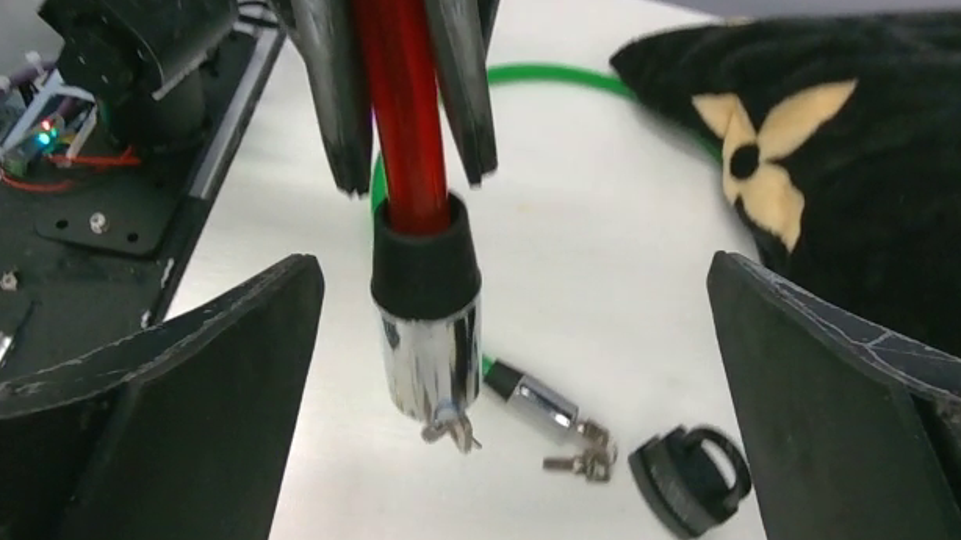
- Is the pillow at (957,144) within a radius of 48 cm around the gripper fingertips? Reply YES or NO.
= YES
